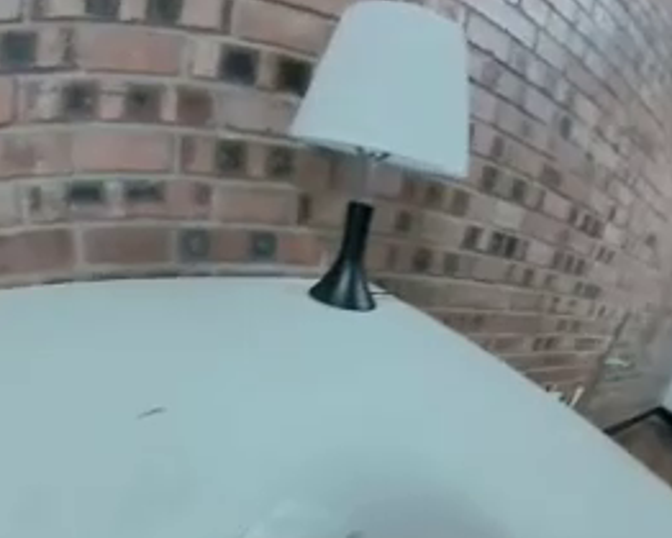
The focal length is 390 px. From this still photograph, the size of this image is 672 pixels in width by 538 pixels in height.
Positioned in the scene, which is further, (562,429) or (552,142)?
(552,142)

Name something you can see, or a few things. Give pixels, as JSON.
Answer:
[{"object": "red brick wall", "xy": [80, 37]}]

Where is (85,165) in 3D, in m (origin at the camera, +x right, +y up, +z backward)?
(-0.295, 0.148, -0.444)

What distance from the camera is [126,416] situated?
0.22 metres

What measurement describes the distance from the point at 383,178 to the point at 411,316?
9.73 inches

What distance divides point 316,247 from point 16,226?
430 millimetres

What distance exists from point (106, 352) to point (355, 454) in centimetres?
23.1

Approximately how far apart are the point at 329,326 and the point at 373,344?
5.7 cm

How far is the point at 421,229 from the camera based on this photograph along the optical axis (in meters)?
0.75

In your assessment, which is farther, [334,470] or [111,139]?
[111,139]

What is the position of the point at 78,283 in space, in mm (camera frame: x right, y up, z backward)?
(-335, 3, -459)

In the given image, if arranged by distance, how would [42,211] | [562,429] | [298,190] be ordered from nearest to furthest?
1. [562,429]
2. [42,211]
3. [298,190]

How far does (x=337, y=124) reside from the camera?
0.43 m

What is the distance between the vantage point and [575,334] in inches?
48.43

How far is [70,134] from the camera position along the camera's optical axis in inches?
16.78

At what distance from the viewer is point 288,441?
231 millimetres

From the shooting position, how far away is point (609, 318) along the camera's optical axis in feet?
4.41

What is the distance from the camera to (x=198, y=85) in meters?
0.50
